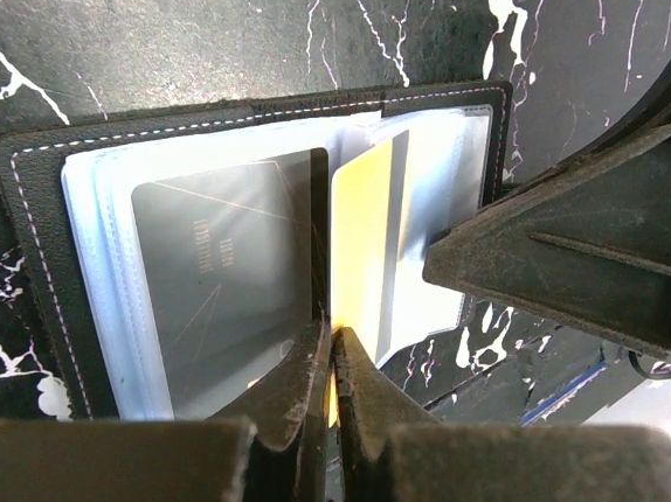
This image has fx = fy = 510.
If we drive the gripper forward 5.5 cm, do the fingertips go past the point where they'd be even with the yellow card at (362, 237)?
yes
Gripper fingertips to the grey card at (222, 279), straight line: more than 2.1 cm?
yes
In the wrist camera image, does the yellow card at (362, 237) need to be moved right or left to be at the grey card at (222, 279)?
left
